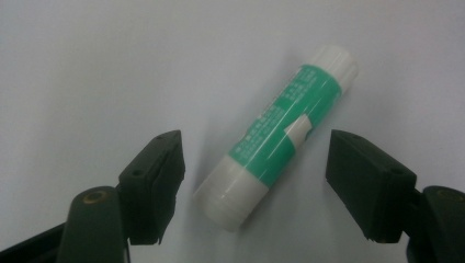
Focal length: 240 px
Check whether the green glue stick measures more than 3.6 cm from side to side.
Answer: nope
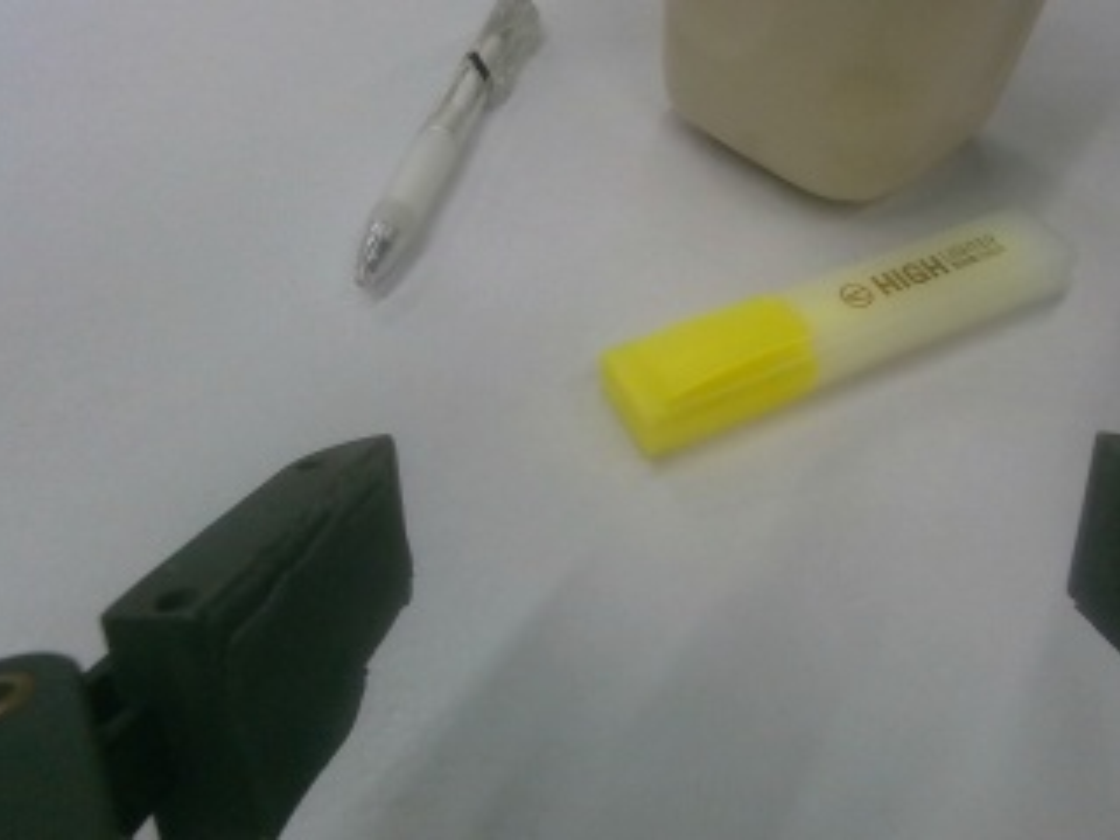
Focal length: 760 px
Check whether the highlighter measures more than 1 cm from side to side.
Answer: yep
